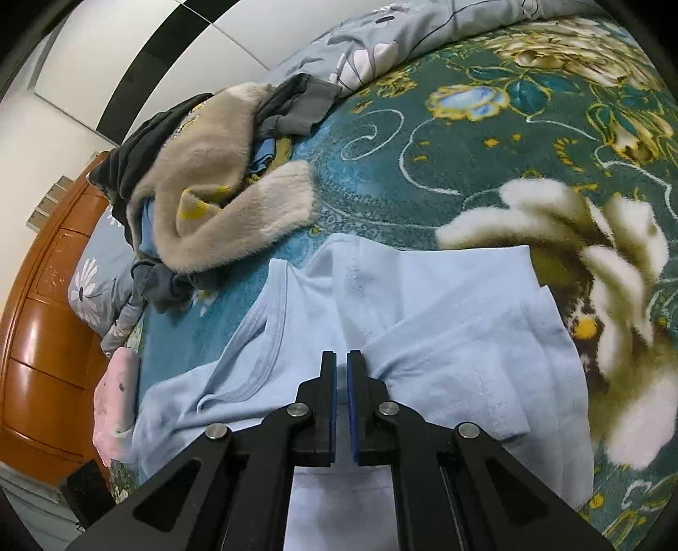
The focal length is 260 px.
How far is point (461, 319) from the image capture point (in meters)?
0.097

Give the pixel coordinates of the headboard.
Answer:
(46, 321)

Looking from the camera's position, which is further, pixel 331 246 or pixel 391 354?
pixel 331 246

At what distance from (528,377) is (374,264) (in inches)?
3.59

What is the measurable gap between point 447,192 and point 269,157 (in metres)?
0.252

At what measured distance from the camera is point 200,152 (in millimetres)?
275

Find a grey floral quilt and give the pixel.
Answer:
(403,30)

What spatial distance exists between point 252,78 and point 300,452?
1.738 meters

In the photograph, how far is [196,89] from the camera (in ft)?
3.418

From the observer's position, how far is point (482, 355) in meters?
0.087

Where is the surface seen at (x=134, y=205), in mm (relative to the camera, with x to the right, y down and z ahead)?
(-312, -130, 290)

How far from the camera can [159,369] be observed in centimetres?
35.1

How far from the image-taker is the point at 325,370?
10.5 cm

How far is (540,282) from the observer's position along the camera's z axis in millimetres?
90

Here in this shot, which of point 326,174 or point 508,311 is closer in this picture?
point 508,311

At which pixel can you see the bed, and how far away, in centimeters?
[445, 140], 15.6 centimeters

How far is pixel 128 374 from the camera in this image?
39.2 cm

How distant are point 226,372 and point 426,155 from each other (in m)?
0.230

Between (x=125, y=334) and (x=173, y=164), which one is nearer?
(x=173, y=164)

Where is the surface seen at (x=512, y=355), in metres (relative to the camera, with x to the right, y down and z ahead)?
(0.066, 0.024, 0.081)

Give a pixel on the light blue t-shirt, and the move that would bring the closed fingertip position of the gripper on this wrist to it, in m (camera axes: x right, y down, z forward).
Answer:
(423, 305), offset (0.038, -0.030, -0.016)
